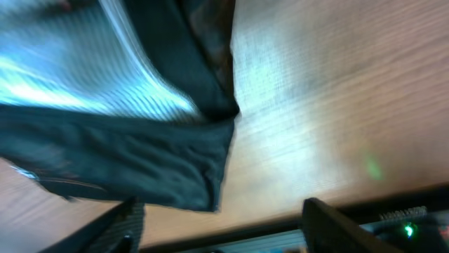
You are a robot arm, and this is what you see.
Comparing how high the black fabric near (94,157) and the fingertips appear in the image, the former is higher.
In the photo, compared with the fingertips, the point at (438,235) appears lower.
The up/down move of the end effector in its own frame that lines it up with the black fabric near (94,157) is 2.9 cm down.
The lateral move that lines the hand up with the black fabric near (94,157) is 10.5 cm to the left.
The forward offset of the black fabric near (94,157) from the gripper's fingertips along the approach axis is 8.5 cm.
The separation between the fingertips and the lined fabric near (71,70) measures 11.3 cm.
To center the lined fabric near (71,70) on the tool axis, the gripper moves 8.6 cm to the left and 4.6 cm up.
